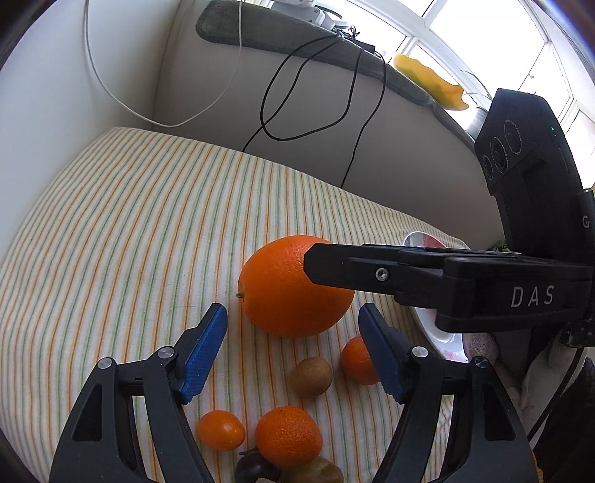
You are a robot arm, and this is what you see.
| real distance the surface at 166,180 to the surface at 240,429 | 20.2cm |
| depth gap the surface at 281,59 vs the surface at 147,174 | 8.6cm |
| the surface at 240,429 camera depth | 8.3cm |
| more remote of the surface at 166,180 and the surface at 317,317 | The surface at 166,180 |
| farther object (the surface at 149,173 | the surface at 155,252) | The surface at 149,173 |
